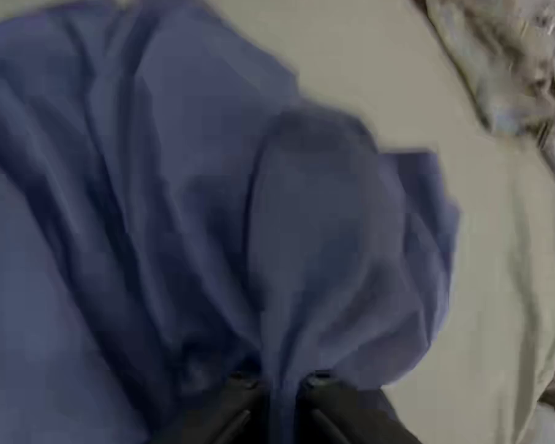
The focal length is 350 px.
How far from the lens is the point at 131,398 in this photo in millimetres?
126

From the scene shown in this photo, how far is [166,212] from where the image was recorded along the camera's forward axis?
0.143 metres

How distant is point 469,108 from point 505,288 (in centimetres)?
23.1

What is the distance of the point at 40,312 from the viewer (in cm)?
12.1

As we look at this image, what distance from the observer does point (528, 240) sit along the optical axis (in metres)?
0.282

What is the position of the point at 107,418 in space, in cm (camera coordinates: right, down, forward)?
(-6.9, 8.0, 11.7)

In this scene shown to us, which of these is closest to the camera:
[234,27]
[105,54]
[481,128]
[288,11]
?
[105,54]

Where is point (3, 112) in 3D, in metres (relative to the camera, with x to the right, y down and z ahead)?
(-0.144, -0.057, 0.140)

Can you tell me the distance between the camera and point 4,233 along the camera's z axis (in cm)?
12.4

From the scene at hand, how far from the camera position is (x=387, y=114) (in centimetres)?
27.3

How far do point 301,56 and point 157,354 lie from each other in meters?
0.242

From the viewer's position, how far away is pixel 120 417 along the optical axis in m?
0.119

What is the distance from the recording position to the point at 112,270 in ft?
0.460

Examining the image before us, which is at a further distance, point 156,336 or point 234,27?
point 234,27

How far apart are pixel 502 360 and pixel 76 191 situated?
0.924 feet

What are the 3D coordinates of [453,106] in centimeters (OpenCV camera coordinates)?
(19.6, -12.8, 34.2)

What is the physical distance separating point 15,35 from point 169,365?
8.64 inches

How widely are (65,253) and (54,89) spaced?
0.309ft

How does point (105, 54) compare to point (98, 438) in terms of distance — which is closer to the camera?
point (98, 438)

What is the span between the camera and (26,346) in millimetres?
113

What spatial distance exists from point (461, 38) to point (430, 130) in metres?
0.277

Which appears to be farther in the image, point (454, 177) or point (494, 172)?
point (494, 172)

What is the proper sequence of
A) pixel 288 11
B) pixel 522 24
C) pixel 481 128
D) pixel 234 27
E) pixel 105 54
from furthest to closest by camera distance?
pixel 522 24, pixel 481 128, pixel 288 11, pixel 234 27, pixel 105 54
